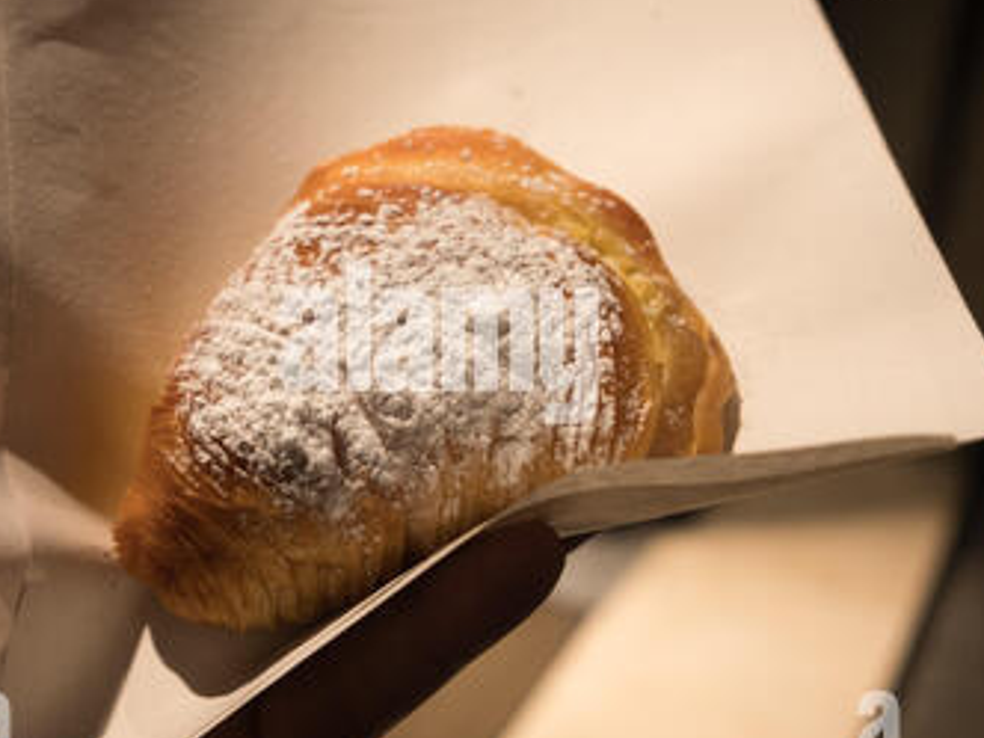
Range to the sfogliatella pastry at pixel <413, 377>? around 269 millimeters
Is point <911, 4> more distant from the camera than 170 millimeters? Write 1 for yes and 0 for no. 1
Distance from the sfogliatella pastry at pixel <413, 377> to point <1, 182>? around 83 millimeters
